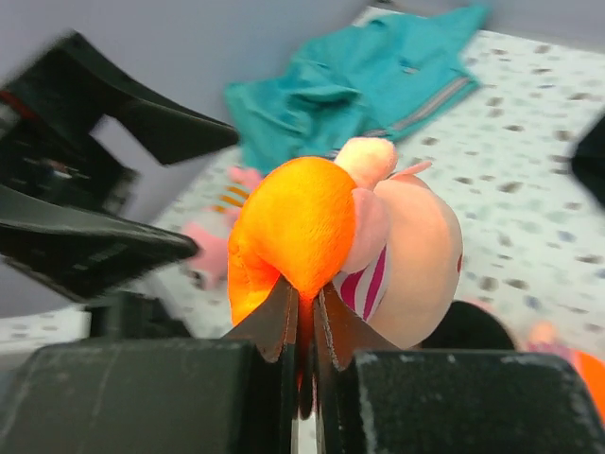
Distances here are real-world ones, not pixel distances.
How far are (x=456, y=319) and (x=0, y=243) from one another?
357 mm

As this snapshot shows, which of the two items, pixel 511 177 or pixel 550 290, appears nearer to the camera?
pixel 550 290

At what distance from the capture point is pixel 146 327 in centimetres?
48.4

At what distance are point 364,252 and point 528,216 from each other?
1.340ft

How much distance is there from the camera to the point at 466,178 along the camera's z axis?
51.6 cm

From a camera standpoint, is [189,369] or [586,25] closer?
[189,369]

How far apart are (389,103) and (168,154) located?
43.6 cm

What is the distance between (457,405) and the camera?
0.100 ft

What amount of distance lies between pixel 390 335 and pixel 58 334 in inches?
16.52

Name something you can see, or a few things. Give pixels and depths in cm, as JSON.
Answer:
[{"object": "orange plush", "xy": [294, 222], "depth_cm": 12.4}]

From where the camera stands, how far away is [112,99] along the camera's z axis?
0.24 m

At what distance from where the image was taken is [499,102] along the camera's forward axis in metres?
0.56

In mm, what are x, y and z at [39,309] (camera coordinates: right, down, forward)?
(-523, 149, 709)

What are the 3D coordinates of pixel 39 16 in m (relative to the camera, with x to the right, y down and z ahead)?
(-0.368, -0.293, 0.500)

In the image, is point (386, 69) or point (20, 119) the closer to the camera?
point (20, 119)

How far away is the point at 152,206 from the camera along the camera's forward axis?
74.7 cm

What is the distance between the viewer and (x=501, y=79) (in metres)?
0.57

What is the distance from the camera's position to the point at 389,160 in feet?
0.56
